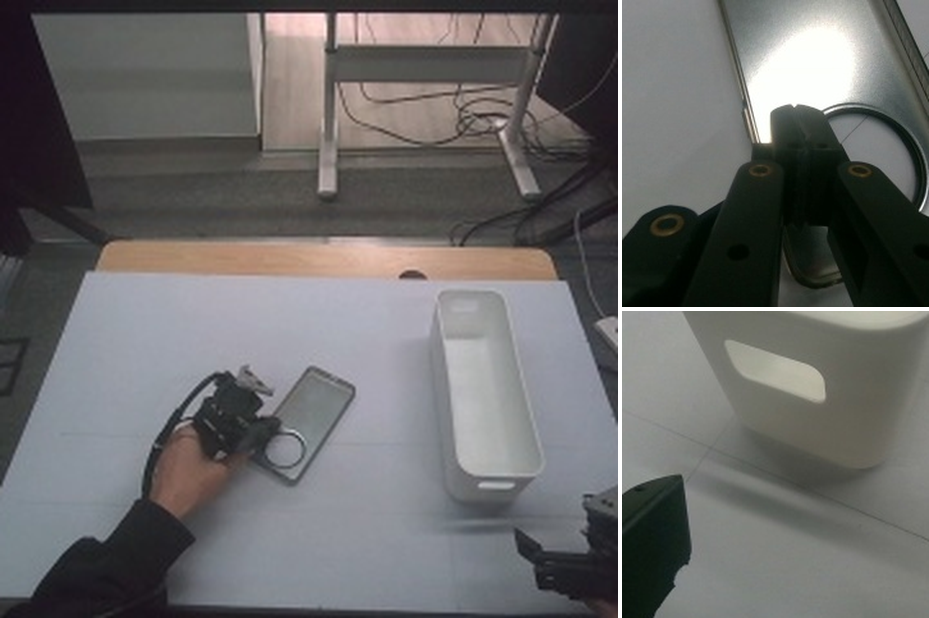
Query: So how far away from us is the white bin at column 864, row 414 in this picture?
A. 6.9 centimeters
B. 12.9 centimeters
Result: B.
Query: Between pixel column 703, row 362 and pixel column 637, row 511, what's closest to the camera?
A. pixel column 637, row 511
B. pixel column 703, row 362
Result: A.
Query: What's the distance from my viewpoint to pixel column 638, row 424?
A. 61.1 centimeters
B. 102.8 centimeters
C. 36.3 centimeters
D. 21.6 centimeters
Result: D.
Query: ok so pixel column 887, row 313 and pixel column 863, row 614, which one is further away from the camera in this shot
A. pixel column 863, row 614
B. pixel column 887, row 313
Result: B.
